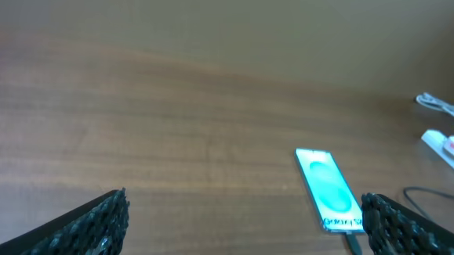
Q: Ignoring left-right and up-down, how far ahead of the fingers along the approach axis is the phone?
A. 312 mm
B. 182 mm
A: B
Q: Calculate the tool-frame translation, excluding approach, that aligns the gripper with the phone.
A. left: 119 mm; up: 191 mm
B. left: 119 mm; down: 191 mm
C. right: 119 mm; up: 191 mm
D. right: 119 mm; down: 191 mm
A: D
